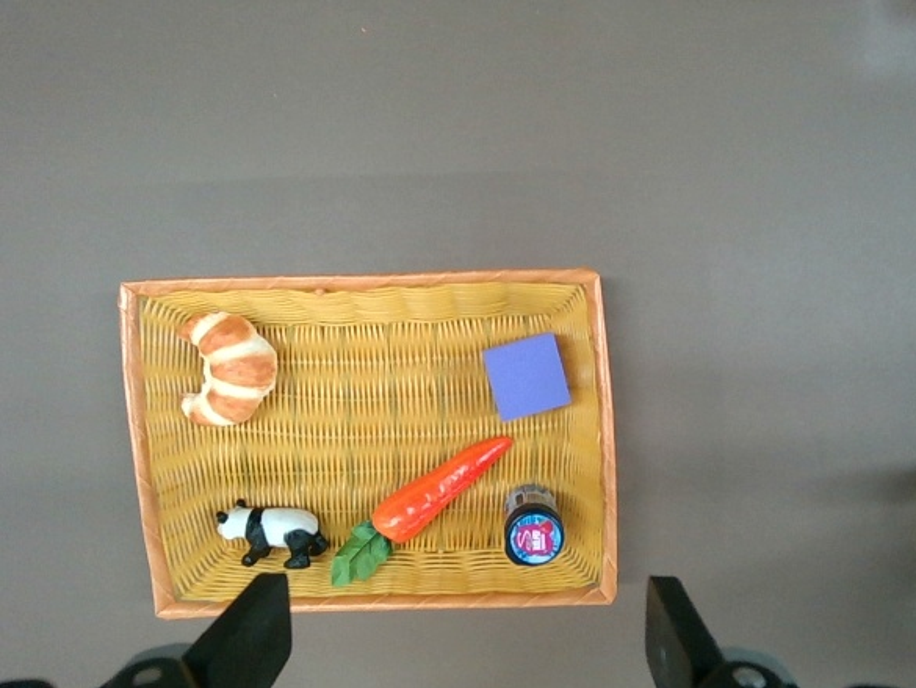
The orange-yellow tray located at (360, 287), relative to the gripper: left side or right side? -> left
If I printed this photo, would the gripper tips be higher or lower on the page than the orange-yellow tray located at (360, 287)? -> lower
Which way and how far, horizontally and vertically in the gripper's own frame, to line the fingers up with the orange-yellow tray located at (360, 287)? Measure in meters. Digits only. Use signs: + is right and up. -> (-0.110, 0.111)
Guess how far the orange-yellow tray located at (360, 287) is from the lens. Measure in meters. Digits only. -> 0.500
